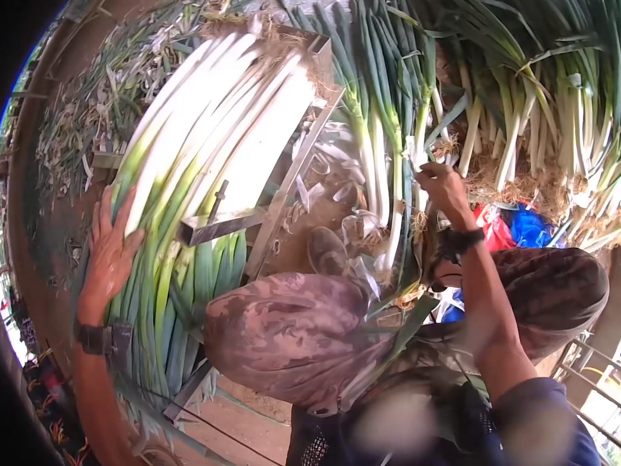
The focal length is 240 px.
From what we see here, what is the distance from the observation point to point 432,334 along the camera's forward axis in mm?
364

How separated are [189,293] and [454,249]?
444 mm

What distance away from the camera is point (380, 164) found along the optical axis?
598 mm

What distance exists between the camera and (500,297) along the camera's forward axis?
0.261 metres

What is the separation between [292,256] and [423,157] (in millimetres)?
473

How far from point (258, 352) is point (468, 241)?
13.09 inches

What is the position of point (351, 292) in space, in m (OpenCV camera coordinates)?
(0.081, 0.122, 0.470)

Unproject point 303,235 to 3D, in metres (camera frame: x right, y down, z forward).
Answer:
(-0.021, 0.008, 0.694)

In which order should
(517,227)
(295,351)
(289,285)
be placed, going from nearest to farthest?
(295,351)
(289,285)
(517,227)

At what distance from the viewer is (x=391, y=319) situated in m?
0.689

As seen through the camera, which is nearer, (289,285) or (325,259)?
(289,285)

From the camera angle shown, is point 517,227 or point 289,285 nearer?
point 289,285

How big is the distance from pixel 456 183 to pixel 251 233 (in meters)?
0.437

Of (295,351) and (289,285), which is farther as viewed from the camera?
(289,285)

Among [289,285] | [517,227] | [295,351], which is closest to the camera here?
[295,351]

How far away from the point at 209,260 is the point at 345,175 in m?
0.443

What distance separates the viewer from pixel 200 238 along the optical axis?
260 millimetres

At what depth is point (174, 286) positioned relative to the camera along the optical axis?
1.037 ft

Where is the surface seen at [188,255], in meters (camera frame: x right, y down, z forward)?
(-0.182, 0.032, 0.321)

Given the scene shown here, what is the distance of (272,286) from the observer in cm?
31.6

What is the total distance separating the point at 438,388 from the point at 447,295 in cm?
41.1

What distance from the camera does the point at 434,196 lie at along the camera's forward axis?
370 millimetres

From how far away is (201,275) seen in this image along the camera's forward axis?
32.2 cm
